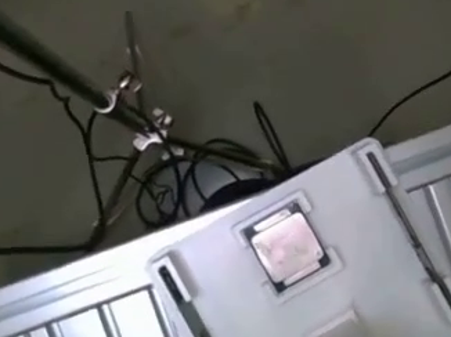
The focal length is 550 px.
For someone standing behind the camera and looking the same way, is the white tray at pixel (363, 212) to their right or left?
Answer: Right
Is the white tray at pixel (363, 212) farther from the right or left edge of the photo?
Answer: Left
